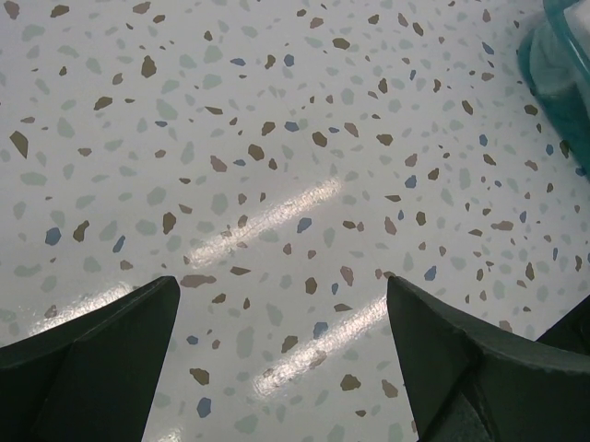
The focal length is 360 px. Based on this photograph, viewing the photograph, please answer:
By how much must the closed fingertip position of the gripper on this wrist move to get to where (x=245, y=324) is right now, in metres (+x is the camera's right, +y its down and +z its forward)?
(-0.042, 0.067, 0.178)

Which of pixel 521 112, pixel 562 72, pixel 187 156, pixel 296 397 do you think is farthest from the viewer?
pixel 521 112

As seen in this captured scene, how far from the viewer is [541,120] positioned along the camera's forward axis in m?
0.47

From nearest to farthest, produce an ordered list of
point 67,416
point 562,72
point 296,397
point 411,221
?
point 67,416, point 296,397, point 411,221, point 562,72

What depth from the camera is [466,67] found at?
1.501 feet

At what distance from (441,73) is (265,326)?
37.0 centimetres

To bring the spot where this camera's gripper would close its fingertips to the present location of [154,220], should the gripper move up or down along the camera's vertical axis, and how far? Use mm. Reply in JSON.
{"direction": "up", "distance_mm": 28}

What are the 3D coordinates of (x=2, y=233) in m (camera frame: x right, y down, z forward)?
(-0.250, 0.008, 0.297)

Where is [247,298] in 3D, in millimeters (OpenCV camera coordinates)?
(-49, 69, 331)

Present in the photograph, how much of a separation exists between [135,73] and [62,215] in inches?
6.13

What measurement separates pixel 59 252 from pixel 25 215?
1.73 inches

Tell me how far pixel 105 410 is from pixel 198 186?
0.27m

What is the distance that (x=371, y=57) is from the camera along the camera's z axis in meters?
0.43

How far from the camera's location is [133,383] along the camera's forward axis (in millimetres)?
107

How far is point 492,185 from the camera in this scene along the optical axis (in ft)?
1.39

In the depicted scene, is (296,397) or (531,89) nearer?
(296,397)

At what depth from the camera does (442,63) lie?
0.45 m

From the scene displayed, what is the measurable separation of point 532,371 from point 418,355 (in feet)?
0.18

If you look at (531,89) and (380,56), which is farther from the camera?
(531,89)

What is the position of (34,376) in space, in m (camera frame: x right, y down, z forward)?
(-0.050, 0.029, 0.067)

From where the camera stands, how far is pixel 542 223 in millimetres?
429

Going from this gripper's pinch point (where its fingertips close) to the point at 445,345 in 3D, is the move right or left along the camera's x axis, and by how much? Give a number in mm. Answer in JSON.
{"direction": "right", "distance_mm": 45}

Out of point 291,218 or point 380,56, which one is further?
point 380,56

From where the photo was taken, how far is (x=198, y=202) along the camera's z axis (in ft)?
1.12

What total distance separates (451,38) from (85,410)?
535 millimetres

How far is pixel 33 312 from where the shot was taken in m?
0.29

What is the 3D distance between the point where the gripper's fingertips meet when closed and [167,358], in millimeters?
210
